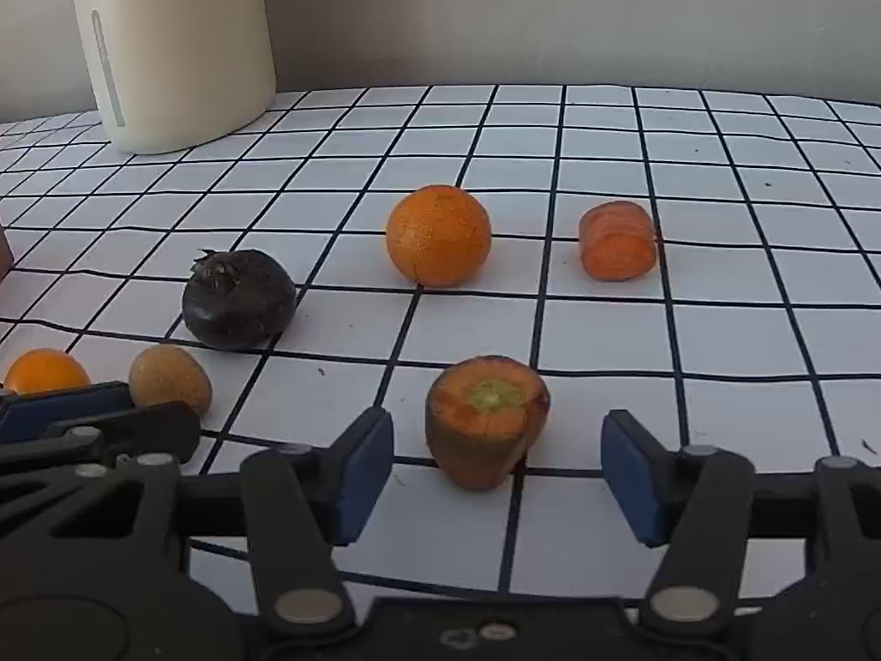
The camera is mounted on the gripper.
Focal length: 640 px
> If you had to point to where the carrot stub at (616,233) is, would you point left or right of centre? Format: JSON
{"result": "right"}
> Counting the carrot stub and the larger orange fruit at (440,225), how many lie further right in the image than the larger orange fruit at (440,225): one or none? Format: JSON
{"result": "one"}
